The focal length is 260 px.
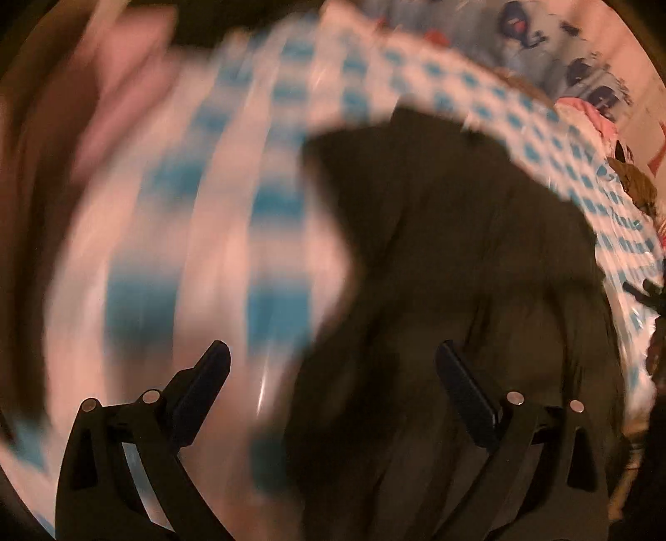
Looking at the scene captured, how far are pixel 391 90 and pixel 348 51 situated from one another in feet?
0.41

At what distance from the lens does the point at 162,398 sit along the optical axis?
0.06m

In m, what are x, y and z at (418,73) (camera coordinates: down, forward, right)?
(-0.479, 0.456, 0.209)

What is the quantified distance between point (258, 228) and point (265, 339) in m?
0.10

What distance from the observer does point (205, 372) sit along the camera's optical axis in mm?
84

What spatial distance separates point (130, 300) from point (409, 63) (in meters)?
0.70

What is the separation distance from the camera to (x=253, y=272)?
204mm

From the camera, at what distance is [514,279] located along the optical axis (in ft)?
0.67

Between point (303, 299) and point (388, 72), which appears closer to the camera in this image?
point (303, 299)

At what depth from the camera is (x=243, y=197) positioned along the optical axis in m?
0.23

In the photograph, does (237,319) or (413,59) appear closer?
(237,319)

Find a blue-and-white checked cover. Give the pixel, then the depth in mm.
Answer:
(258, 208), 229 mm

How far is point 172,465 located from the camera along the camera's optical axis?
0.04 meters

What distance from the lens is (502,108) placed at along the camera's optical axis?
473 mm

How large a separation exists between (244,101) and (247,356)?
0.32m

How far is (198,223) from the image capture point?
8.30 inches

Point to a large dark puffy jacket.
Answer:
(458, 250)

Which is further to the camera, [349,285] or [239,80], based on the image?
[239,80]

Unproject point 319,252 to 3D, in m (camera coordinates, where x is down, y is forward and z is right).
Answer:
(-0.017, 0.223, -0.011)
